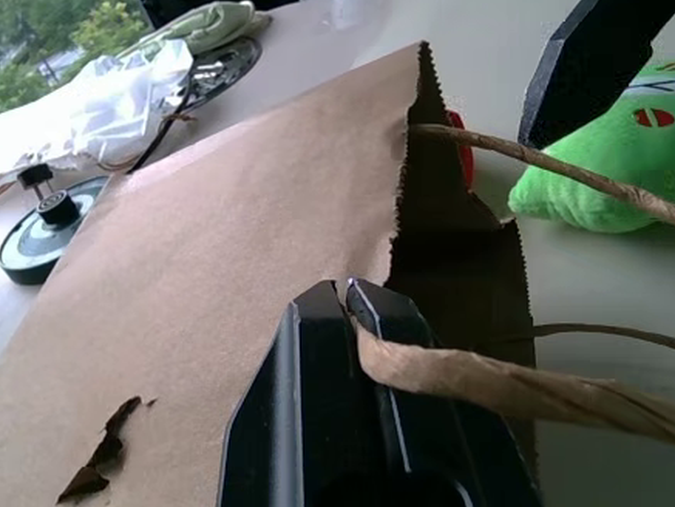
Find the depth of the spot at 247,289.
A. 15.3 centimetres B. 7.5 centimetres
A. 15.3 centimetres
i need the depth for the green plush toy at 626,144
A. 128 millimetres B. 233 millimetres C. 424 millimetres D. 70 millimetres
B. 233 millimetres
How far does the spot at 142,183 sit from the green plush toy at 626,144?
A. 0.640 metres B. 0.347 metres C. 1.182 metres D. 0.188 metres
D. 0.188 metres
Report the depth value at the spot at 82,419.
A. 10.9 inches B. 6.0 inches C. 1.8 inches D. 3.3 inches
B. 6.0 inches
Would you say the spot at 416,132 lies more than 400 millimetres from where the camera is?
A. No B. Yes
A. No
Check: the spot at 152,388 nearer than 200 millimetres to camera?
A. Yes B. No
A. Yes
